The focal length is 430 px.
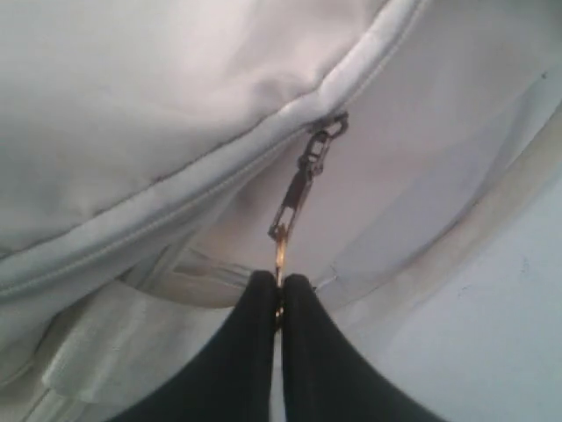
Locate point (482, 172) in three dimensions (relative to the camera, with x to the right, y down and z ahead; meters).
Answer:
(0.113, -0.011, 0.244)

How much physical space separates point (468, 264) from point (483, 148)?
66mm

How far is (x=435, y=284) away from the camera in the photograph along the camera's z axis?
252 millimetres

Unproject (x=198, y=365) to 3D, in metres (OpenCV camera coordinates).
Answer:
(-0.014, 0.029, 0.073)

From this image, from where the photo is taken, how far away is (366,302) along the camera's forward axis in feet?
0.853

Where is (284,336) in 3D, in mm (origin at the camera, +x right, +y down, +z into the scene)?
(1, 32, 98)

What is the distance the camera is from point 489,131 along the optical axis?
0.240 m

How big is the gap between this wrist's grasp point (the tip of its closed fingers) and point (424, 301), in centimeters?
16.2

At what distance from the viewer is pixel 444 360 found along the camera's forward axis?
9.98 inches

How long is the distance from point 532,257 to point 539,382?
71 millimetres

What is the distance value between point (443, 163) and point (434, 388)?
0.131 meters

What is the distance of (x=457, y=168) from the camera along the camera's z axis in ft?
0.796

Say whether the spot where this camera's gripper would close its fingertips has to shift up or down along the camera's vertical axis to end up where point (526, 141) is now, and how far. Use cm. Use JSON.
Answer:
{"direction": "up", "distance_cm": 6.0}

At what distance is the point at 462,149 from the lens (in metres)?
0.241

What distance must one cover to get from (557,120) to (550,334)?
117 mm

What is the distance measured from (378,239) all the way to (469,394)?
10.2 cm

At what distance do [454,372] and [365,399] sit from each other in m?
0.220

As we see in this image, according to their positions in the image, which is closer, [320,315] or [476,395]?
[320,315]

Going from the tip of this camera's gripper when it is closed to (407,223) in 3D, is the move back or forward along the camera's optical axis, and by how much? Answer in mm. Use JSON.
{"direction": "forward", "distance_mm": 131}

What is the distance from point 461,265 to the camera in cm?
24.9

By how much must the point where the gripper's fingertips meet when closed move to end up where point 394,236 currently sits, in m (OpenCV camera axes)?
(0.067, -0.006, 0.133)

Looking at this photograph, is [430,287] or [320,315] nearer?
[320,315]

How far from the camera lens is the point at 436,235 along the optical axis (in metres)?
0.250

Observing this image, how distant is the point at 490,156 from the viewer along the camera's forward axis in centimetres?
24.2
